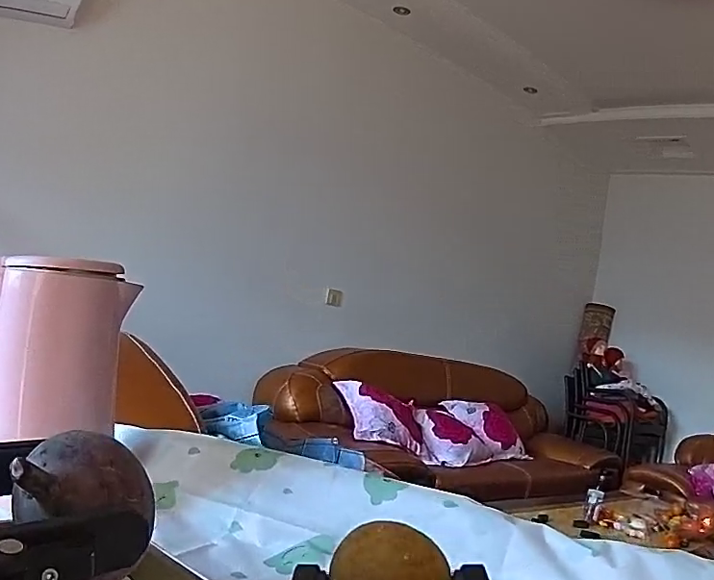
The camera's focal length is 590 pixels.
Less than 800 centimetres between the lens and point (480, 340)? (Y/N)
Y
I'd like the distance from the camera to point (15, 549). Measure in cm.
From the viewpoint of this photo, point (15, 549) is 11.2 centimetres away.
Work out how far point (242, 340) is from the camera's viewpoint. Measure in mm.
In camera coordinates, point (242, 340) has a depth of 2933 millimetres.
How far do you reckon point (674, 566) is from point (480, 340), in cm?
The actual distance between point (674, 566) and point (480, 340) is close to 357.0 centimetres.
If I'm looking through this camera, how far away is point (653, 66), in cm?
From the lens, point (653, 66) is about 316.1 centimetres away.
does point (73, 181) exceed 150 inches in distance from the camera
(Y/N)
N
